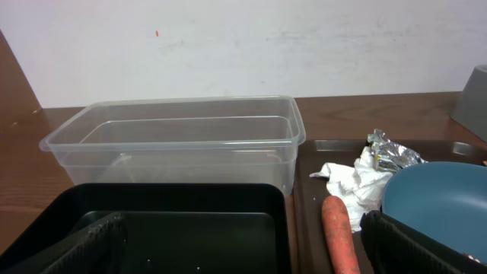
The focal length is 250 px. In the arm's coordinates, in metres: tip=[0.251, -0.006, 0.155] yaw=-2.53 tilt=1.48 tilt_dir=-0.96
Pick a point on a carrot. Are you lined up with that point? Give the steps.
Carrot: pixel (337, 229)
Where the gripper would land if lowered vertically: below the picture
Offset right in the picture ≈ 0.091 m
Offset up in the picture ≈ 0.104 m
Picture right, in the arm's axes = (cos(yaw), sin(yaw)) = (cos(-2.53), sin(-2.53)) = (-0.819, -0.574)
Picture up, in the arm's axes = (-sin(yaw), cos(yaw)) = (0.574, -0.819)
Move = offset right × picture right + offset up × picture up = 0.091 × (-0.819, -0.574) + 0.104 × (0.574, -0.819) = (-0.015, -0.137) m
Goal = tip + move = (0.251, -0.006) + (-0.015, -0.137) = (0.236, -0.143) m
Length of the move = √((-0.015)² + (-0.137)²) = 0.138 m
Lined up (within 0.02 m)? 0.138 ≥ 0.02, so no
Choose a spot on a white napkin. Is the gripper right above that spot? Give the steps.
White napkin: pixel (355, 183)
Where the gripper would land if lowered vertically: below the picture
Offset right in the picture ≈ 0.138 m
Offset up in the picture ≈ 0.178 m
Picture right, in the arm's axes = (cos(yaw), sin(yaw)) = (cos(-2.53), sin(-2.53)) = (-0.819, -0.574)
Picture up, in the arm's axes = (-sin(yaw), cos(yaw)) = (0.574, -0.819)
Move = offset right × picture right + offset up × picture up = 0.138 × (-0.819, -0.574) + 0.178 × (0.574, -0.819) = (-0.011, -0.225) m
Goal = tip + move = (0.251, -0.006) + (-0.011, -0.225) = (0.240, -0.231) m
Length of the move = √((-0.011)² + (-0.225)²) = 0.225 m
Lined up (within 0.02 m)? 0.225 ≥ 0.02, so no
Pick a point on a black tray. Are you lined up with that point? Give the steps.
Black tray: pixel (207, 228)
Where the gripper would land if lowered vertically: below the picture
Offset right in the picture ≈ -0.049 m
Offset up in the picture ≈ 0.128 m
Picture right, in the arm's axes = (cos(yaw), sin(yaw)) = (cos(-2.53), sin(-2.53)) = (-0.819, -0.574)
Picture up, in the arm's axes = (-sin(yaw), cos(yaw)) = (0.574, -0.819)
Move = offset right × picture right + offset up × picture up = -0.049 × (-0.819, -0.574) + 0.128 × (0.574, -0.819) = (0.114, -0.077) m
Goal = tip + move = (0.251, -0.006) + (0.114, -0.077) = (0.365, -0.083) m
Length of the move = √(0.114² + (-0.077)²) = 0.138 m
Lined up (within 0.02 m)? 0.138 ≥ 0.02, so no
